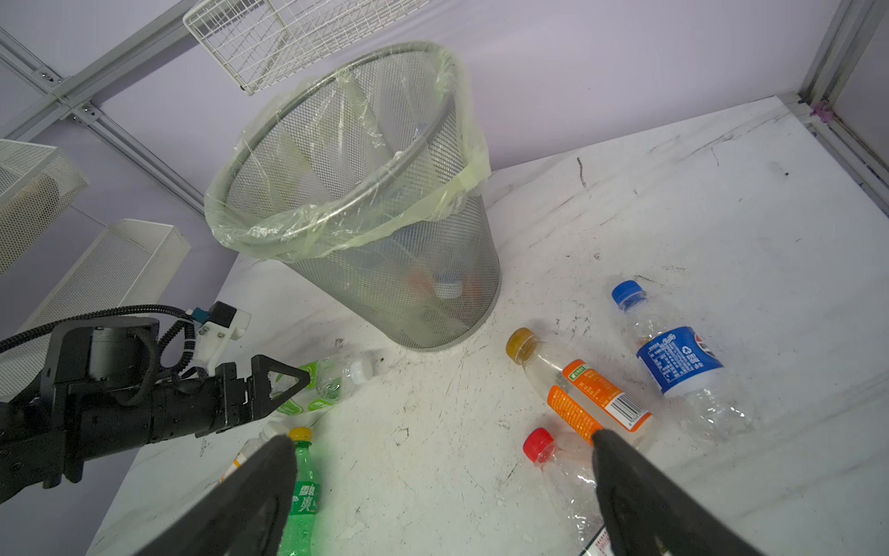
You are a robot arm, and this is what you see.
To tap the green soda bottle at column 301, row 522 on the edge farthest from the gripper, which edge should the gripper aim for, right or left as seen by the camera? left
To swap the orange label at column 569, row 410 and the green soda bottle at column 301, row 522, which way should someone at the camera slide the green soda bottle at column 301, row 522, right or left? right
To push the orange label at column 569, row 410 toward the gripper, which side of it should your hand go on, left or right, as seen from the camera? right
From the camera's view, if the gripper moved a little leftward, would the space between it and the blue-capped bottle at column 708, row 398 get larger or smaller? larger
